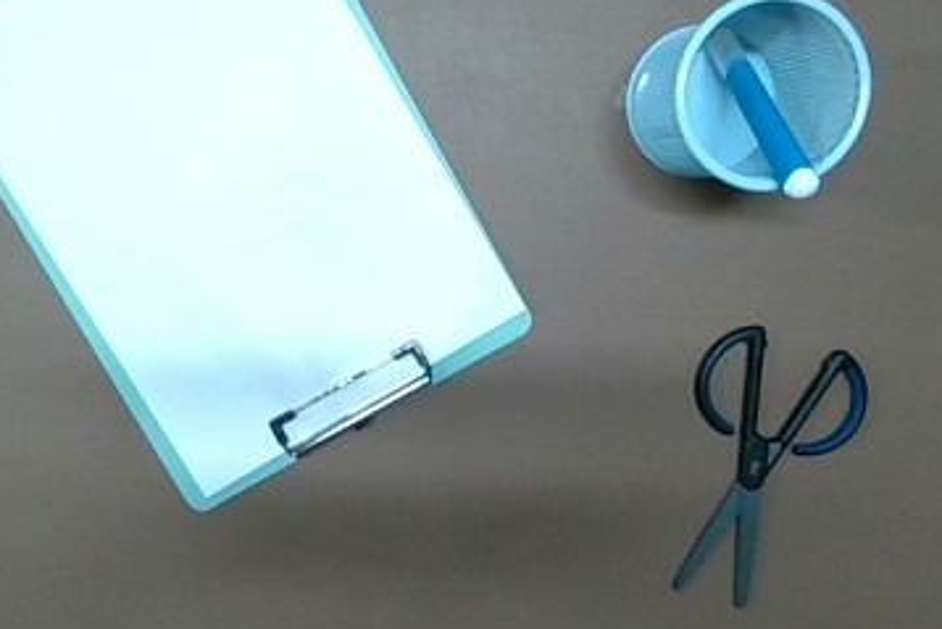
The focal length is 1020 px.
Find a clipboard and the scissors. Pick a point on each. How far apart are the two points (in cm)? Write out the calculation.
Clipboard: at (177, 96), depth ~ 55.0 cm
Scissors: at (756, 451), depth ~ 57.3 cm
Gap across the image ~ 37.6 cm
Depth gap = 57.3 - 55.0 = 2.3 cm
Total distance = sqrt(gap across the image**2 + depth gap**2) = sqrt(37.6**2 + 2.3**2) = 37.7 cm
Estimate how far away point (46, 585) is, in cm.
58.9
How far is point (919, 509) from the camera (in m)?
0.581
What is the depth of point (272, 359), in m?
0.570
